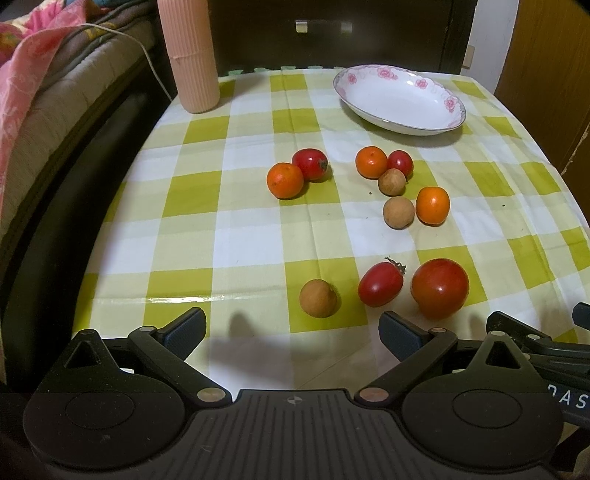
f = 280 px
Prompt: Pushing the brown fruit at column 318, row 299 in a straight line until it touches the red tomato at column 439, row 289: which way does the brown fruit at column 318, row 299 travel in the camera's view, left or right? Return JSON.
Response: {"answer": "right"}

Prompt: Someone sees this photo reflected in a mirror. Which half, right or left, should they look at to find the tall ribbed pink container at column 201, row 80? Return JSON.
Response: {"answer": "right"}

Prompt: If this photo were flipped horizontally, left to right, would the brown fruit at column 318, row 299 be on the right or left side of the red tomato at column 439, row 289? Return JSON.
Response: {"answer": "right"}

